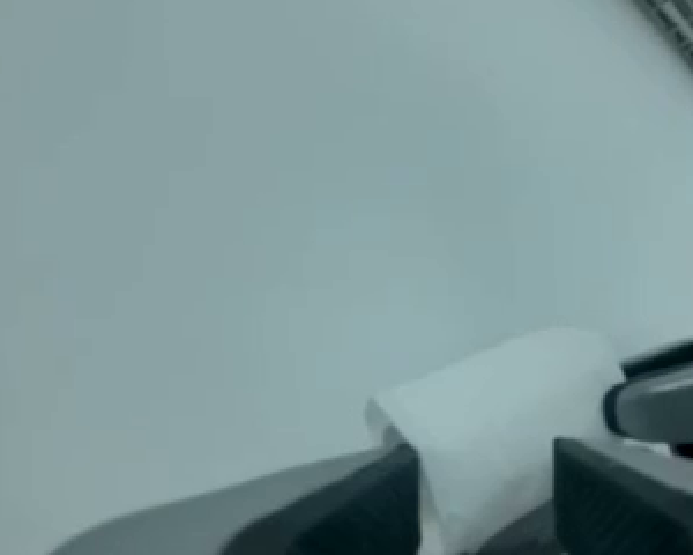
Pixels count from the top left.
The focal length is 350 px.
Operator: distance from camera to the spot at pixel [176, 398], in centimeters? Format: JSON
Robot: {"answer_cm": 15.0}
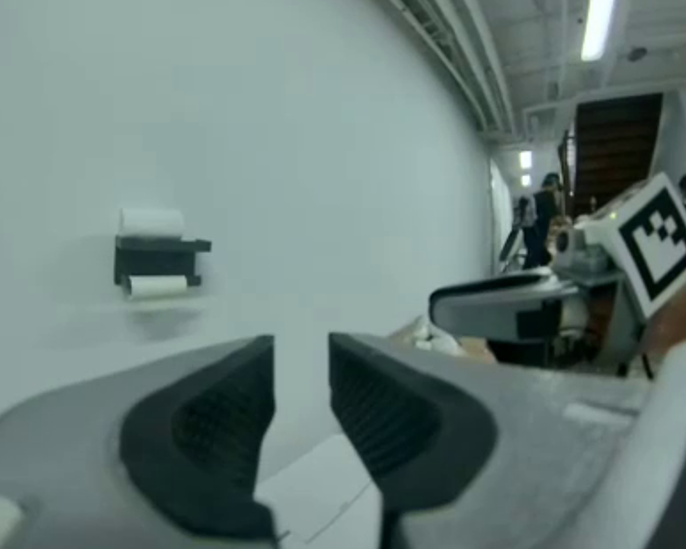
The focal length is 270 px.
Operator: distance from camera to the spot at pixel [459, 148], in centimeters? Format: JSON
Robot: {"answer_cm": 216.0}
